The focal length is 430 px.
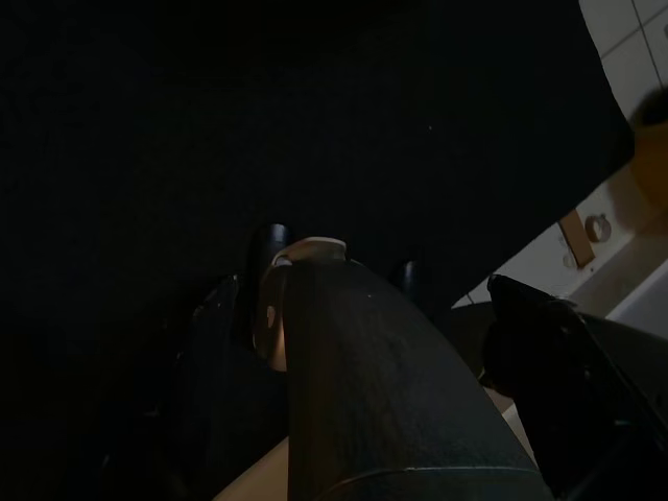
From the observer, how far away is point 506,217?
78.8cm

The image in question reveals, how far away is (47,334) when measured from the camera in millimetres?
574

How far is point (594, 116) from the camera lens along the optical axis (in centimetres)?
82.9

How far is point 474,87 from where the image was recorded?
2.405 ft

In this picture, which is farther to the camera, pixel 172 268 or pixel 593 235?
pixel 593 235

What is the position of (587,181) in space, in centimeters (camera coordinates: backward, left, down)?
(-84.0, -49.3, -13.5)

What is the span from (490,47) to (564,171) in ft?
0.914

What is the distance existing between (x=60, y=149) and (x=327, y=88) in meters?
0.381

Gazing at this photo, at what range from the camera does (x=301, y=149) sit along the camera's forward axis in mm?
649

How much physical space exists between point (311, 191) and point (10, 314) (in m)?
0.442

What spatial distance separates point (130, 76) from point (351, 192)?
0.352 meters

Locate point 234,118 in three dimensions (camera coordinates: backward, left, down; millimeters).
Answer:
(-614, 151, -189)

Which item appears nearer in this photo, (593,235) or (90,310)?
(90,310)

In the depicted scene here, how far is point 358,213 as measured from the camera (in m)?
0.693

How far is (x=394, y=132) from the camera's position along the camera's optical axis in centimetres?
69.4

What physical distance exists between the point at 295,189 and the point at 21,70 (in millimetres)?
381

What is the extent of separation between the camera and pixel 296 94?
63.7 cm

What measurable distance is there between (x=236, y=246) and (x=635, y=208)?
82.6 centimetres

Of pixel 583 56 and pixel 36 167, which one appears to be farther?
pixel 583 56

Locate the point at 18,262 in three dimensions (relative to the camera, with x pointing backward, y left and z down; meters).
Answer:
(-0.554, 0.422, 0.018)

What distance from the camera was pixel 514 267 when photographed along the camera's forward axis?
2.653 feet
